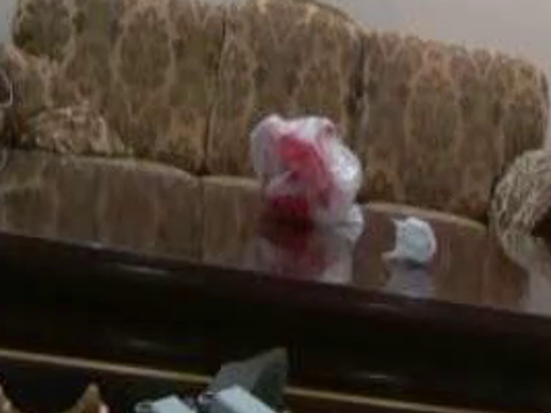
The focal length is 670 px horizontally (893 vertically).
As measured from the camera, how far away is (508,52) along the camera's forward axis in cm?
283.7

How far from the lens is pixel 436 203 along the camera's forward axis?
248.6 centimetres

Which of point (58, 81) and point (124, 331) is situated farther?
point (58, 81)

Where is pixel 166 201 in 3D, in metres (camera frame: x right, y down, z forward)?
(-0.170, -0.009, 1.152)

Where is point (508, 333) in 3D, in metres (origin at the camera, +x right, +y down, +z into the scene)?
(0.282, 0.116, 0.781)

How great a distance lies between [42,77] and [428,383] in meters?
1.807

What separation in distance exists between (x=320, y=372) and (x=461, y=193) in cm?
181.9

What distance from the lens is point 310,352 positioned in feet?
2.699

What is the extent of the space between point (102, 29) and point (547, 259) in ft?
6.306

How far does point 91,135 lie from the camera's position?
235.0cm

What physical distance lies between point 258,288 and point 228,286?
35mm

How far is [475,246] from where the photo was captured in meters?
1.226

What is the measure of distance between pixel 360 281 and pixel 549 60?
2362mm

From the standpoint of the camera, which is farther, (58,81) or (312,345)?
(58,81)

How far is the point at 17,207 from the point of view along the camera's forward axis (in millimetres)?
949

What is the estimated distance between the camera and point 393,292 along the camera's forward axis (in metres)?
0.799

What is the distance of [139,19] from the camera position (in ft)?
8.737

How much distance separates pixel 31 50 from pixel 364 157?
4.106 feet

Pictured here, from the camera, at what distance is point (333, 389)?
0.833m

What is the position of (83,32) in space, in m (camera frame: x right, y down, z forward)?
(-0.693, -0.493, 2.657)
